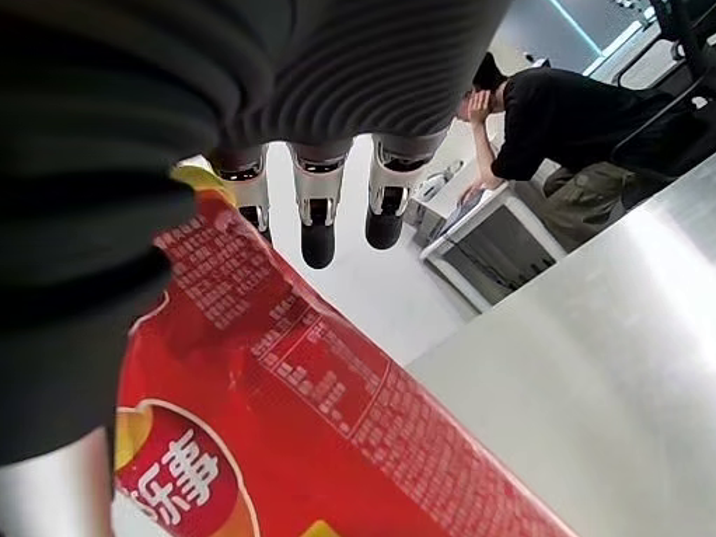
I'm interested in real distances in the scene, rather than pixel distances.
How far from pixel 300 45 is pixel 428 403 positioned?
74 millimetres

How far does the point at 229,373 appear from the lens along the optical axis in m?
0.085

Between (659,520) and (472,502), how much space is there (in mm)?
199

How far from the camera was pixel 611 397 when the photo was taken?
0.336 meters

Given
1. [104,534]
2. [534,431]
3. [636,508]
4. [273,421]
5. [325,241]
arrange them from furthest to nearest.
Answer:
1. [534,431]
2. [636,508]
3. [325,241]
4. [273,421]
5. [104,534]

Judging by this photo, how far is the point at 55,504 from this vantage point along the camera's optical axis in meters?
0.052

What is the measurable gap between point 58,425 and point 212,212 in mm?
61

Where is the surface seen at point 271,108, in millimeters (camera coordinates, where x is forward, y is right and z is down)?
(78, -15, -27)

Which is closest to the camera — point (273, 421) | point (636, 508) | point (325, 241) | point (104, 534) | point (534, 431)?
point (104, 534)

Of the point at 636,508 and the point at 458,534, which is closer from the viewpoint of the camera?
the point at 458,534

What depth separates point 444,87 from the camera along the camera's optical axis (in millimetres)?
81

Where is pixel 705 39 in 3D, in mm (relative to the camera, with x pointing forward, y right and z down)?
(1472, 1018, -667)

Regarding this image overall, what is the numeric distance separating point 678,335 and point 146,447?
15.08 inches

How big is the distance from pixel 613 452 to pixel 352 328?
266mm

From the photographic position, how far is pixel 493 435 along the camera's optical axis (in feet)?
1.298

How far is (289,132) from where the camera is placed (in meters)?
0.086

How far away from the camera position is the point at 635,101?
4.819 feet

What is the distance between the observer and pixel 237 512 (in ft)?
0.264

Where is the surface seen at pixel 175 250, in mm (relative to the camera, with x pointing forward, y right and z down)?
(93, -39, -4)

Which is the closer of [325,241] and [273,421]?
[273,421]

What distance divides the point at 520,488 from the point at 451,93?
8.2cm

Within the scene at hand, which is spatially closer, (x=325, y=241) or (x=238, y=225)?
(x=238, y=225)

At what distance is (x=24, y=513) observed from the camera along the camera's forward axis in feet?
0.165
